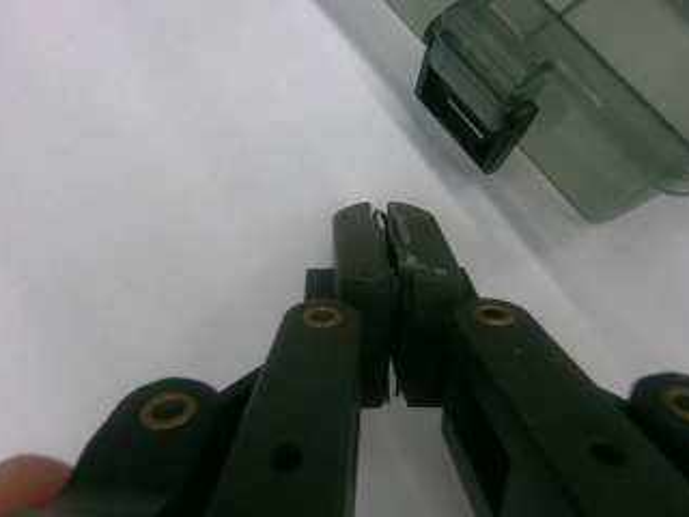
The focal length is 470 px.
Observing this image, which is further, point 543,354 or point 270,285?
point 270,285

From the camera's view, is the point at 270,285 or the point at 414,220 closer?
the point at 414,220

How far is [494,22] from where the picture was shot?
0.080 metres

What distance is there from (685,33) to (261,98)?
0.345ft

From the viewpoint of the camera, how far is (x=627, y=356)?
101 mm

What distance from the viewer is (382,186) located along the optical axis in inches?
4.48

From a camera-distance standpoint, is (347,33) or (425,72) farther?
(347,33)

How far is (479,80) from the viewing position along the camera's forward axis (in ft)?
0.285

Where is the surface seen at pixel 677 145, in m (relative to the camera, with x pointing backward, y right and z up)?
(-0.067, 0.048, 0.016)

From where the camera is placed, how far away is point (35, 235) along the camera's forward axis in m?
0.121

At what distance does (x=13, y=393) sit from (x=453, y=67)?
0.126 meters

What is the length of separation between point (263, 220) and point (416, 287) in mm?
51

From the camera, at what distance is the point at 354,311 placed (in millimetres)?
75

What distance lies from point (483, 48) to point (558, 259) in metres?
0.051

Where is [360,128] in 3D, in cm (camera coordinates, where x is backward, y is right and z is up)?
(-11.7, 0.4, 3.3)

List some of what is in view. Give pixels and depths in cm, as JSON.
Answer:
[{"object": "box", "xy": [621, 98], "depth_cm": 7.0}]

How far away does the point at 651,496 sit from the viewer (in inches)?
1.75

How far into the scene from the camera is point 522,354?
6.5cm
